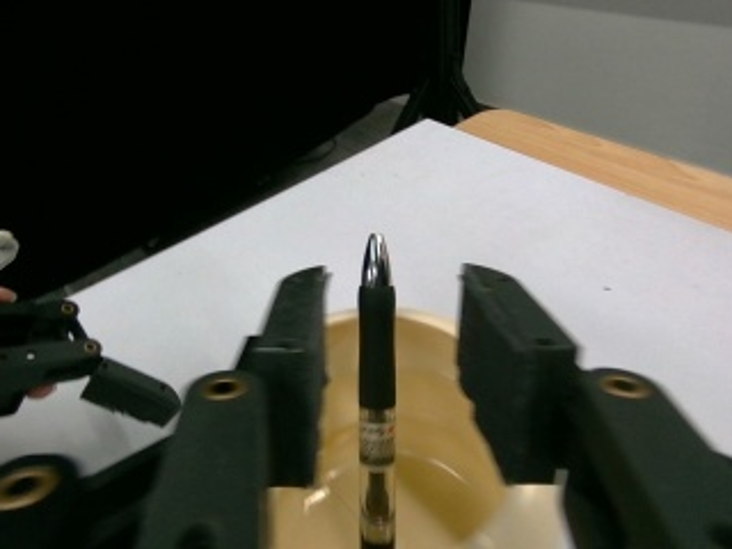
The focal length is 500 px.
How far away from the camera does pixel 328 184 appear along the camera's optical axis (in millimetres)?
420

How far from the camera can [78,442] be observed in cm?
25.6

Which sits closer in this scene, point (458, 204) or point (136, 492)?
point (136, 492)

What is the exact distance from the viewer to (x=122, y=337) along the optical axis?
12.20 inches

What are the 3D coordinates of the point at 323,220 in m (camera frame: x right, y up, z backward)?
(-0.033, 0.041, -0.381)

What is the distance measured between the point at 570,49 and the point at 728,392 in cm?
138.2

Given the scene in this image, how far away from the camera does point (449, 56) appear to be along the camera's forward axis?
1.352m

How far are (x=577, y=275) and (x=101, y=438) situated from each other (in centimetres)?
28.5

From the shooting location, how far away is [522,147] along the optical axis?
46.6 centimetres

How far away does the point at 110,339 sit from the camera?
30.9 centimetres

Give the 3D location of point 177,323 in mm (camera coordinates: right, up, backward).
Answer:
(-121, -31, -314)

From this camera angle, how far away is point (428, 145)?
450 millimetres

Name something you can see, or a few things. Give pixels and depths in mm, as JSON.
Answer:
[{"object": "black pen", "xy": [376, 332], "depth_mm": 149}, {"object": "pot", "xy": [440, 458], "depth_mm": 206}]

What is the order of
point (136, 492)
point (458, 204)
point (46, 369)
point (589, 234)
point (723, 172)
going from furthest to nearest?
1. point (723, 172)
2. point (458, 204)
3. point (589, 234)
4. point (46, 369)
5. point (136, 492)

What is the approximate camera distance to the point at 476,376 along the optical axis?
0.302 ft

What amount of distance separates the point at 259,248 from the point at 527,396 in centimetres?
30.8

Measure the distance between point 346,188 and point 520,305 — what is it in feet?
1.101

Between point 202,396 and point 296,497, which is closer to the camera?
point 202,396
